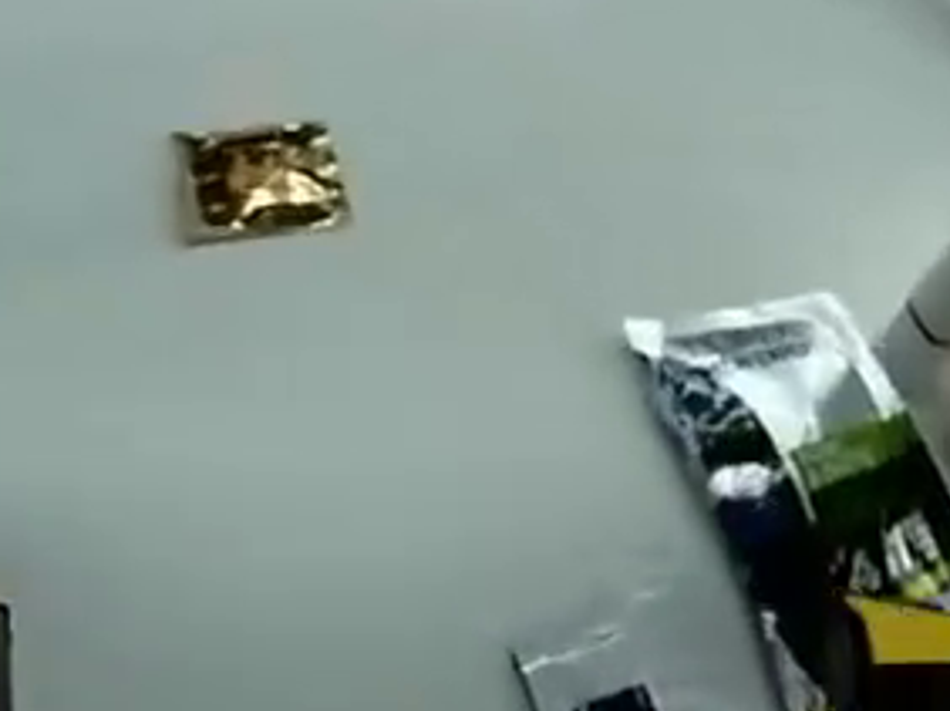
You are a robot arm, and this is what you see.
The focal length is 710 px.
- How wide is the gold sachet from the gripper's point of view, in centimeters? A rough figure will do. Return JSON.
- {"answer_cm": 6}
